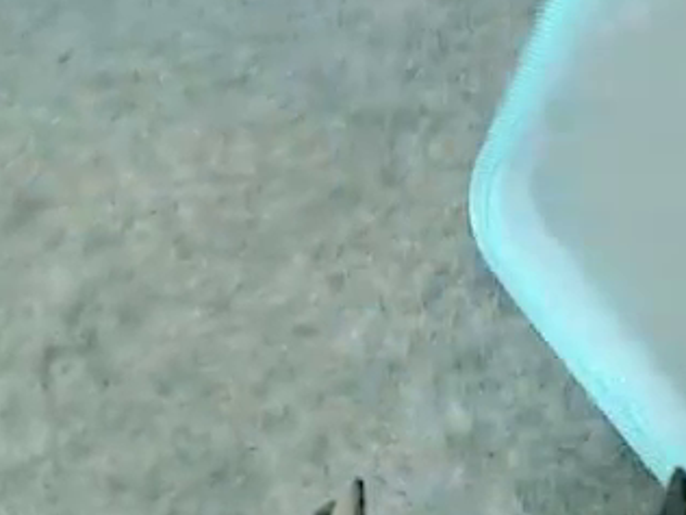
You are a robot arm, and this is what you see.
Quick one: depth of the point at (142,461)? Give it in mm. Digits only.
253
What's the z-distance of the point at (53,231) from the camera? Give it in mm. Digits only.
299
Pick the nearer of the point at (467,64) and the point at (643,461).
point at (643,461)
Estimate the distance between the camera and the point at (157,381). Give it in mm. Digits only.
264
